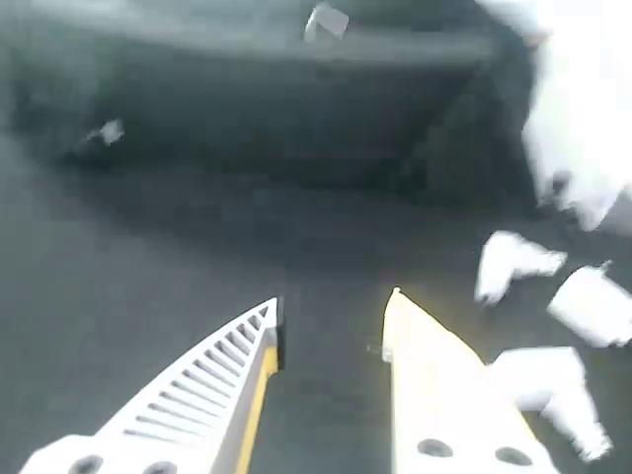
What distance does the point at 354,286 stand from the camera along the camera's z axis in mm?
350

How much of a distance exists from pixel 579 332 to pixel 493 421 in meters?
0.307

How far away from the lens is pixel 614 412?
0.928 ft

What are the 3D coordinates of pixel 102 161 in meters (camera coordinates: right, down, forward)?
(-0.204, -0.070, 0.453)

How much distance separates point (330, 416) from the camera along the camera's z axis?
0.265 m

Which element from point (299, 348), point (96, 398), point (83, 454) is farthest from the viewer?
point (299, 348)

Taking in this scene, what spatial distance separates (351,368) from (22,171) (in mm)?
370

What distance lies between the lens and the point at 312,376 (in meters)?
0.285

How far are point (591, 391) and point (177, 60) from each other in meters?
0.364

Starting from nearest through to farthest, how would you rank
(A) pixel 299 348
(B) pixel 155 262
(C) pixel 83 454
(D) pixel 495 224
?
1. (C) pixel 83 454
2. (A) pixel 299 348
3. (B) pixel 155 262
4. (D) pixel 495 224

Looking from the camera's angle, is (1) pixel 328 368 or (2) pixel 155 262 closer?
(1) pixel 328 368

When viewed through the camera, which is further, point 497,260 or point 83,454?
point 497,260

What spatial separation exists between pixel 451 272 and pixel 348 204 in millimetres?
118

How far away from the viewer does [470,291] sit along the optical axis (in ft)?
1.167

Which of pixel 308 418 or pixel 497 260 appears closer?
pixel 308 418

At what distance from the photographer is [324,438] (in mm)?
255

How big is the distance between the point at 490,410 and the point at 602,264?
0.387 m

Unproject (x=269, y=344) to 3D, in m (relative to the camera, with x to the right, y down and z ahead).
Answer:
(-0.009, 0.028, 0.113)

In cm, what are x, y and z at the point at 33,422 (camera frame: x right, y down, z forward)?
(-15.1, 10.6, 24.9)

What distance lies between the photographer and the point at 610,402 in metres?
0.288

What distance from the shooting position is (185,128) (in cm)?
40.4

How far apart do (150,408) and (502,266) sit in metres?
0.342

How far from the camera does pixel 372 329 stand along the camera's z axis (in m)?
0.319
